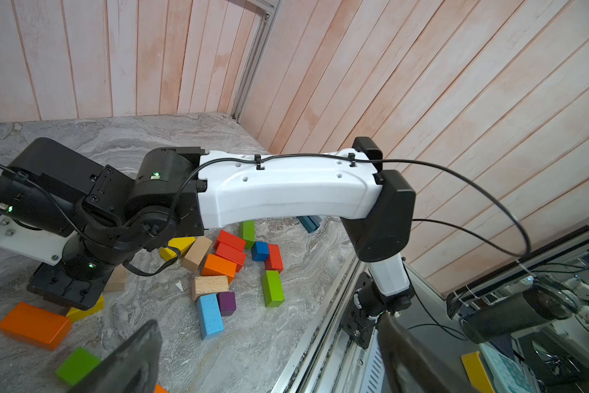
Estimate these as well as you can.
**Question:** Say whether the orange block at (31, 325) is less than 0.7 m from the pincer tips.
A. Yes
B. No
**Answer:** A

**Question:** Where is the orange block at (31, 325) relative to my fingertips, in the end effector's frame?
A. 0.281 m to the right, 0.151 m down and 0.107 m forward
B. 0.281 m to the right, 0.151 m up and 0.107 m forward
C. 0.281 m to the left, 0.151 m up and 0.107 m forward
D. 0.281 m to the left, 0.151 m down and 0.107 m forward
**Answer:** D

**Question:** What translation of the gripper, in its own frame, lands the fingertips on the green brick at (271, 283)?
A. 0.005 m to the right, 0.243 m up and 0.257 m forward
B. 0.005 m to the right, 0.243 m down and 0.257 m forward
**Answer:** B

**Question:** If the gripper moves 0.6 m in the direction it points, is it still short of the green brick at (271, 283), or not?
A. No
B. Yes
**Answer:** A

